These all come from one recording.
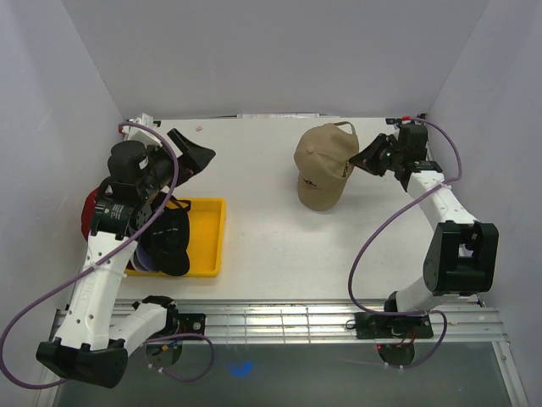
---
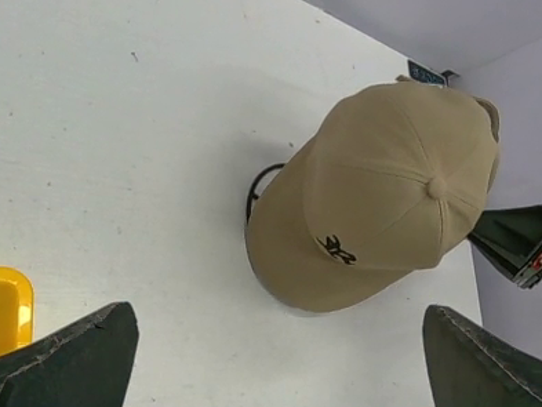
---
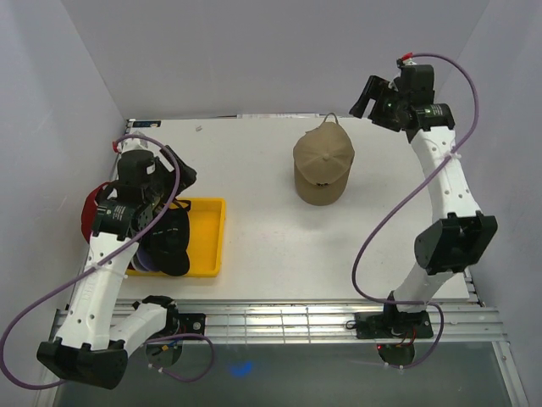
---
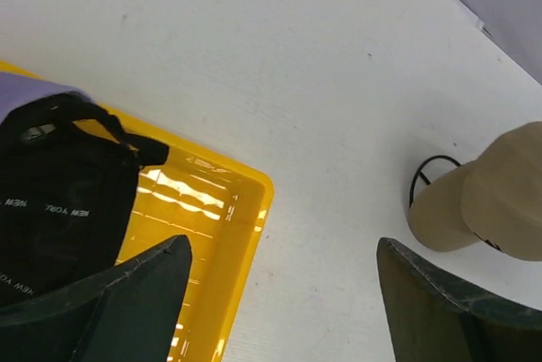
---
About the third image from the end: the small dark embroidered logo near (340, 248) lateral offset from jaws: Right 0.04 meters.
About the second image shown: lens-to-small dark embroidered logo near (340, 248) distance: 0.48 meters.
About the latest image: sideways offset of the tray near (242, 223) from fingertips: Left 0.05 meters.
